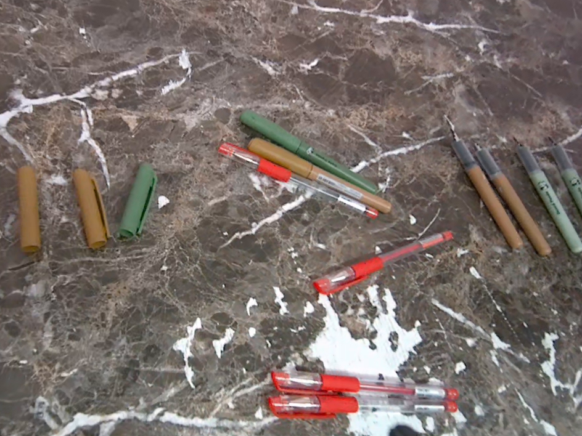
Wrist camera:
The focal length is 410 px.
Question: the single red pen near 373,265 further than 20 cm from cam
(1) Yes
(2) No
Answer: (1) Yes

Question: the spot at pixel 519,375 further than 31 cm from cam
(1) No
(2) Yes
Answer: (2) Yes

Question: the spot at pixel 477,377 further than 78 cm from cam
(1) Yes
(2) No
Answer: (2) No

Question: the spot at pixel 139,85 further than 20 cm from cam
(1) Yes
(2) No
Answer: (1) Yes

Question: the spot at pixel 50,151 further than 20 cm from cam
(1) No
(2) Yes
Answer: (2) Yes

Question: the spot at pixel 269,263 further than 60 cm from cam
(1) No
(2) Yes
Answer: (1) No

